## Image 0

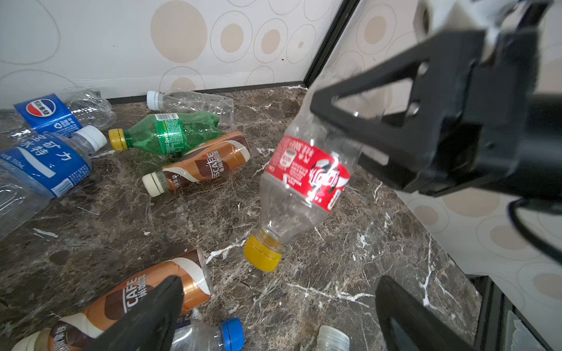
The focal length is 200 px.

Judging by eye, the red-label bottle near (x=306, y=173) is 5.2 in from the camera.
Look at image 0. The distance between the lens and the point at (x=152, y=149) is 12.1 in.
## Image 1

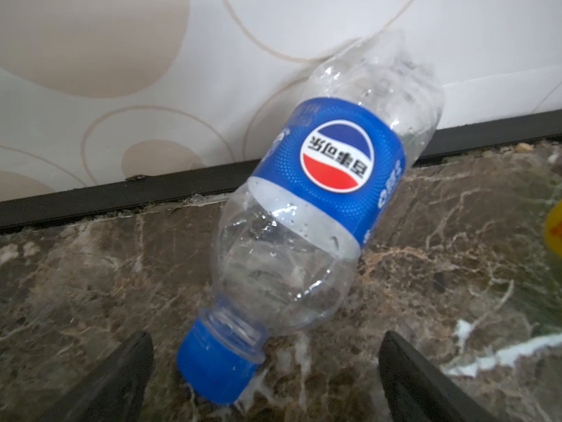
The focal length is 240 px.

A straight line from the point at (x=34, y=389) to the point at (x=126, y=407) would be 2.9 in long.
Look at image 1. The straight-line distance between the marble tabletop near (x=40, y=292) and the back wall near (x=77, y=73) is 4.4 in.
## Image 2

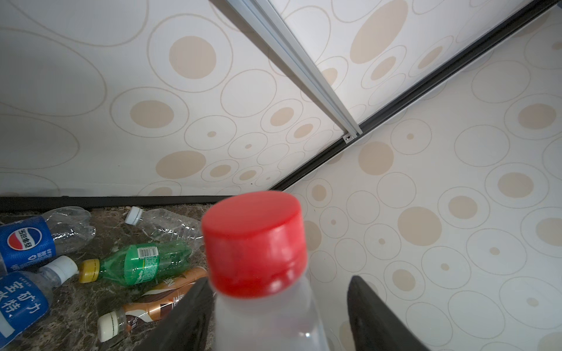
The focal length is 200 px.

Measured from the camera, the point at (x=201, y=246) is 19.1 in away.
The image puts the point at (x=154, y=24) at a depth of 8.3 in.
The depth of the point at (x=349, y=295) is 3.6 in.
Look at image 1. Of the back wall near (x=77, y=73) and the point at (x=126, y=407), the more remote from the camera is the back wall near (x=77, y=73).
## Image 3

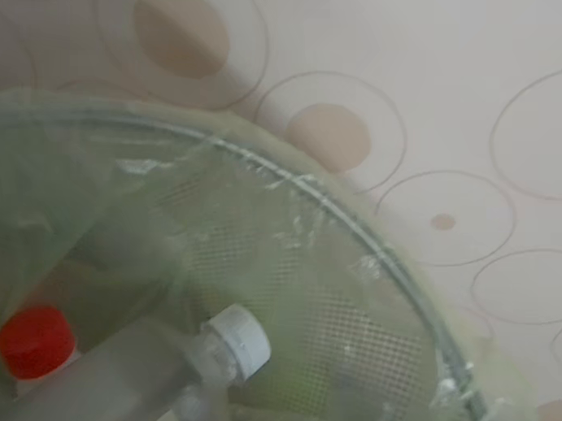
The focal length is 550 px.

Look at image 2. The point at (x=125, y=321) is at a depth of 11.6 in.
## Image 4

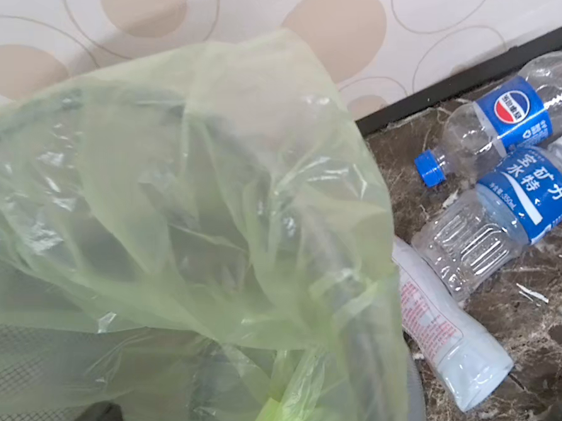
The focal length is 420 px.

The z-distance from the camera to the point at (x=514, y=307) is 13.2 in.
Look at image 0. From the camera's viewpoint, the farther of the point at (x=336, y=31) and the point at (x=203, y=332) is the point at (x=336, y=31).
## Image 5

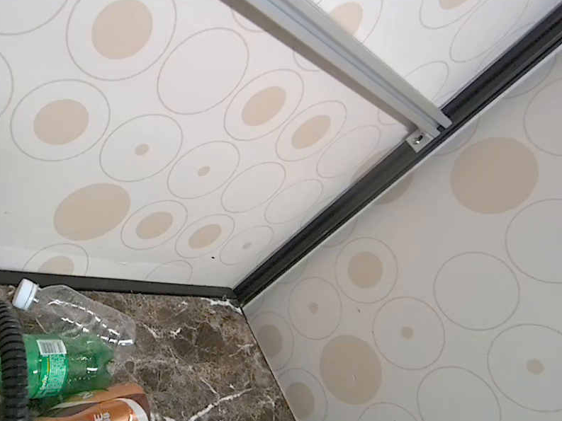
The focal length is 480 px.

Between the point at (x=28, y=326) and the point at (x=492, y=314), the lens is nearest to the point at (x=28, y=326).
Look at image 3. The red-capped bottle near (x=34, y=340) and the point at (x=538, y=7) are 11.6 in apart.
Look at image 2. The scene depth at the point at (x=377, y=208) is 24.9 in.
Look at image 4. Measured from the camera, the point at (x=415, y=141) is 16.3 in away.
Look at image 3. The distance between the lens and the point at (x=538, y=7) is 11.0 in.
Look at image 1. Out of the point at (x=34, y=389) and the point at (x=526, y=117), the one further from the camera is the point at (x=526, y=117).
